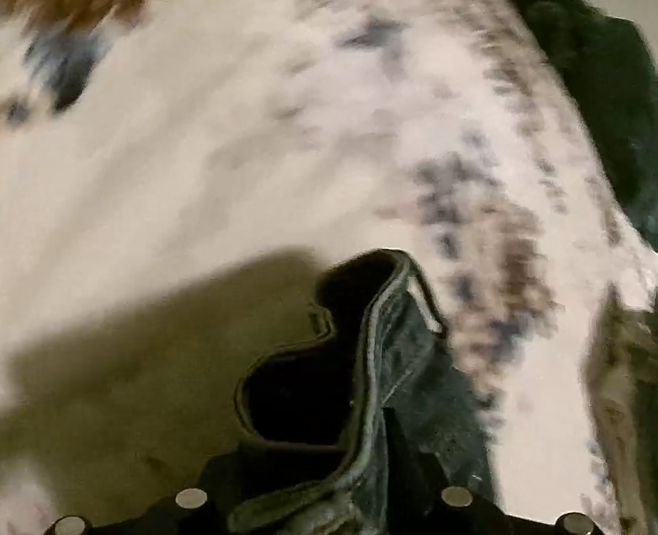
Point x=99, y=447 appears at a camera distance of 5.0 in.
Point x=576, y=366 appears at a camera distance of 14.0 in.
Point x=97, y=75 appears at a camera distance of 6.8 in.
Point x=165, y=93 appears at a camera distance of 7.5 in.
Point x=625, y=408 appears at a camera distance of 13.7 in.
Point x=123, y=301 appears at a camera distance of 5.9 in.
